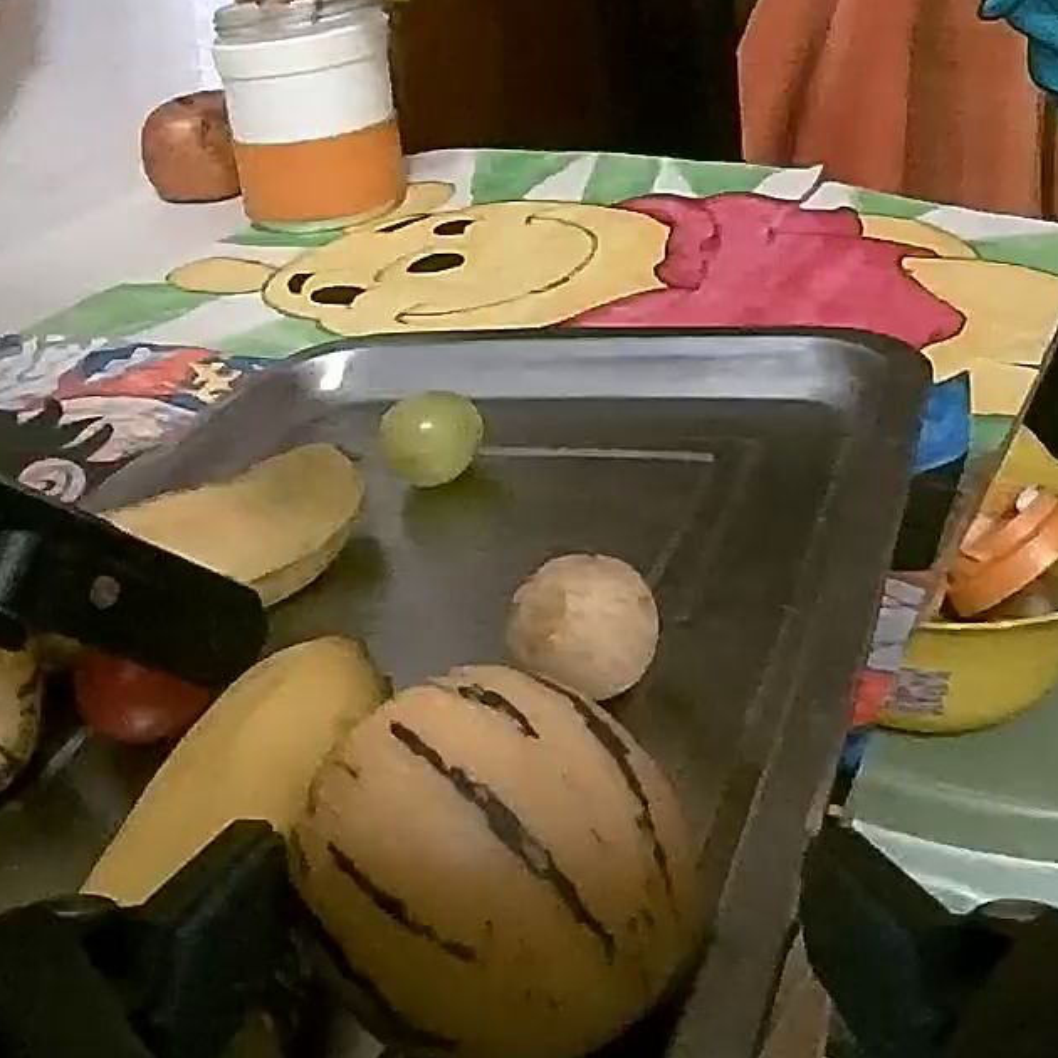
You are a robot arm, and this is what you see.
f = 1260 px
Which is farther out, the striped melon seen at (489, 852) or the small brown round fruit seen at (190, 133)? The small brown round fruit.
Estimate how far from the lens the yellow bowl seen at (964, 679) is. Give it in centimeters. 59.2 centimeters.
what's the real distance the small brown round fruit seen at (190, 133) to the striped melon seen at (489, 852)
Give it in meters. 0.575 meters.
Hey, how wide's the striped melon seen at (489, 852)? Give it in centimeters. 4.2 centimeters.
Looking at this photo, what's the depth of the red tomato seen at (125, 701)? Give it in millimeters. 236 millimeters.
